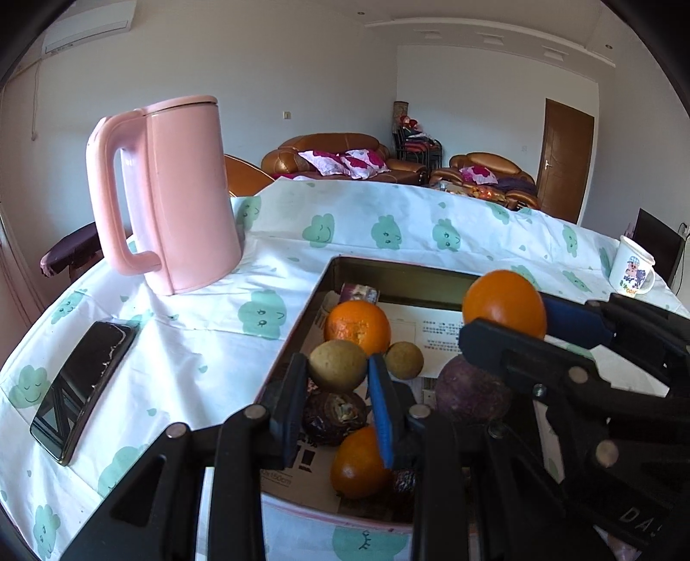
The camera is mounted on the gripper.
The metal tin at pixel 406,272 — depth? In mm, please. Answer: 230 mm from the camera.
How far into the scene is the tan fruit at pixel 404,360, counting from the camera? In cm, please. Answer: I'd say 16.7 cm.
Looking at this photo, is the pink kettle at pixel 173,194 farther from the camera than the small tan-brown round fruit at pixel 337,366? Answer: Yes.
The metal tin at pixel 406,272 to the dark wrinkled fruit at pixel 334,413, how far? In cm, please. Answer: About 14.3 cm apart.
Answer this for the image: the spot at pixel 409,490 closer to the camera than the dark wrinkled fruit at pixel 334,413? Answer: Yes.
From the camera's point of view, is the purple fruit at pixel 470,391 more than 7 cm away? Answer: Yes.
